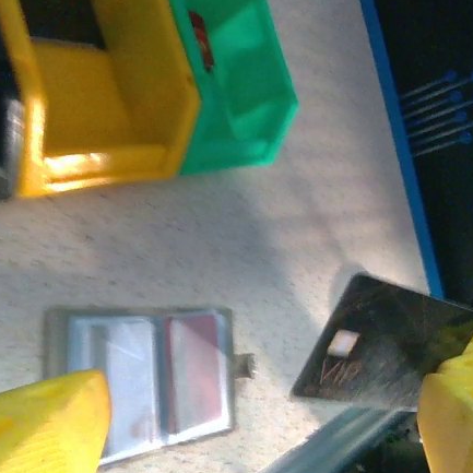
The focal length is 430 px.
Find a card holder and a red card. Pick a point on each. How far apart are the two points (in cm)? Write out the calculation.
Card holder: at (141, 377), depth ≈ 30.4 cm
Red card: at (192, 373), depth ≈ 33.4 cm
Offset across the image ≈ 3.3 cm
Depth offset = 33.4 - 30.4 = 3.0 cm
Distance = sqrt(offset across the image^2 + depth offset^2) = sqrt(3.3^2 + 3.0^2) = 4.5 cm
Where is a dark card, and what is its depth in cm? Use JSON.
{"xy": [388, 343], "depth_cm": 16.6}
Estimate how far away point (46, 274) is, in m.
0.282
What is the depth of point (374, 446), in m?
0.496
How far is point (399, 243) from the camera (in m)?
0.656
